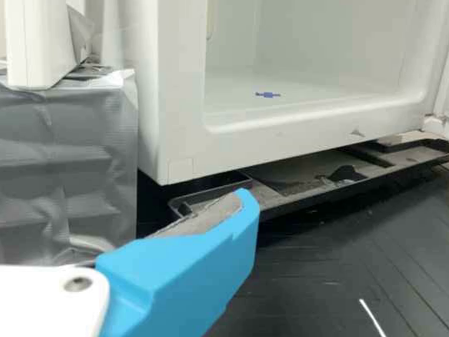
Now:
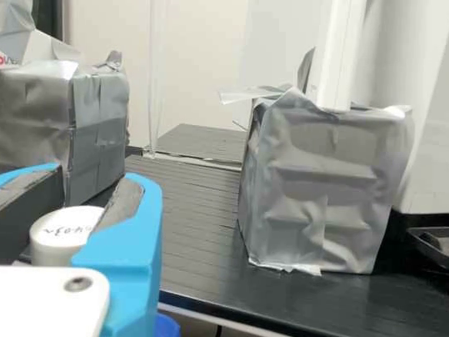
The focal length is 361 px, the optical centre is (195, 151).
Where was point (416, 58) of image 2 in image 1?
[141, 13]
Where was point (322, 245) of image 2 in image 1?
[70, 241]
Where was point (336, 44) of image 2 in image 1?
[14, 2]
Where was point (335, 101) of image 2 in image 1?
[27, 76]
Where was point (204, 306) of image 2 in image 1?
out of view
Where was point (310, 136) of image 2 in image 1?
[14, 122]
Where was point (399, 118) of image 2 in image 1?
[117, 87]
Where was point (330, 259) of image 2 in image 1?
[85, 253]
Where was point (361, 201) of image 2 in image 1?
[103, 185]
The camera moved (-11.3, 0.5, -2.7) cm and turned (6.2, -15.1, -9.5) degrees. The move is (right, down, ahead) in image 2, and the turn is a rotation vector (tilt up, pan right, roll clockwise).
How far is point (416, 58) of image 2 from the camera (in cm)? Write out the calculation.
Same point in image 1: (141, 13)
Lens distortion: too large to triangulate
Depth by eye ≈ 25.4 cm
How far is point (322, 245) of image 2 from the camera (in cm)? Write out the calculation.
Same point in image 1: (70, 241)
Lens distortion: small
With the camera's turn undone = (70, 241) rotated by (-6.2, 15.1, 9.5) degrees = (152, 263)
Shift in x = 152 - 322 = -170 px
Pixels from centre = 152 - 195 = -43 px
Depth = (focal length × move right - pixels from centre × move ahead) / shift = (361 × (-11.3) - (-43) × (-2.7)) / (-170) = (-4079.3 - 116.1) / (-170) = -4195.4 / (-170) = 24.7 cm
